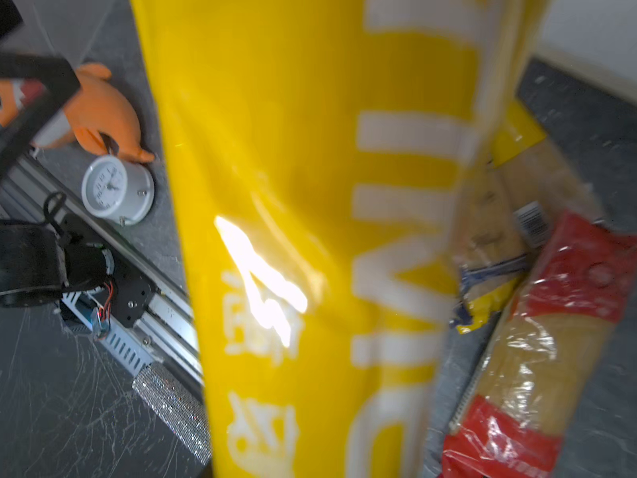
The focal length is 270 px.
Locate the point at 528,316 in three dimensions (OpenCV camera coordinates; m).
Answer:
(0.195, 0.068, 0.258)

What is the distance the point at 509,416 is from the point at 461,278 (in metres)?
0.131

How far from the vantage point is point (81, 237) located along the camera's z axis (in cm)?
39.6

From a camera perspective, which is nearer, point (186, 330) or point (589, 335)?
point (589, 335)

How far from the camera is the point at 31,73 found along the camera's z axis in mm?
120

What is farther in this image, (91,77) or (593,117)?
(91,77)

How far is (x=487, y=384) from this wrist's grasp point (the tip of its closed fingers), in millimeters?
268

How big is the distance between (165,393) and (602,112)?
1.919ft

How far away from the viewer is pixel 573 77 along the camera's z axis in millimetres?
307

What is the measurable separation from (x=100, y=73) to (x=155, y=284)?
308 mm

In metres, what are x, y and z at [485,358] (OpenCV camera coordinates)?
(0.171, 0.115, 0.284)

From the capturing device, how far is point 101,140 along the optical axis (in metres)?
0.392

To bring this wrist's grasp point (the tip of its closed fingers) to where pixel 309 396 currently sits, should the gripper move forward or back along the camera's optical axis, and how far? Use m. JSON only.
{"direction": "back", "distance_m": 0.034}

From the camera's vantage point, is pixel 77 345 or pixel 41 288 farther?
pixel 77 345

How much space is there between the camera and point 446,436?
0.980 ft

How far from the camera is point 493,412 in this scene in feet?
0.890

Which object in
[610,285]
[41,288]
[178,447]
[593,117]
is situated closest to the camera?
[610,285]

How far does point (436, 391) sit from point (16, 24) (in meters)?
0.472

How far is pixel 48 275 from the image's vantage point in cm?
28.3

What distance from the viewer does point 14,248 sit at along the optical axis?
261 millimetres

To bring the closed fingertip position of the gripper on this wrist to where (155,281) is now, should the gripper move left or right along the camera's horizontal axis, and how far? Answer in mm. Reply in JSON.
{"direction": "left", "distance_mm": 232}

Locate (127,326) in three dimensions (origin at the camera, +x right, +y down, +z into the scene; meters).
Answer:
(-0.274, 0.117, 0.371)

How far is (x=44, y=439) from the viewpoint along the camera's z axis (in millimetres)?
384

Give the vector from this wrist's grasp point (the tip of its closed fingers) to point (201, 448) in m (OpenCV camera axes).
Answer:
(-0.132, 0.180, 0.213)

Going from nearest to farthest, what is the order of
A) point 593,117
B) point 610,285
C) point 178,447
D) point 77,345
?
1. point 610,285
2. point 593,117
3. point 178,447
4. point 77,345

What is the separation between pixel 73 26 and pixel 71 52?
44 mm

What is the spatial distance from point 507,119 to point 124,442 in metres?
0.608
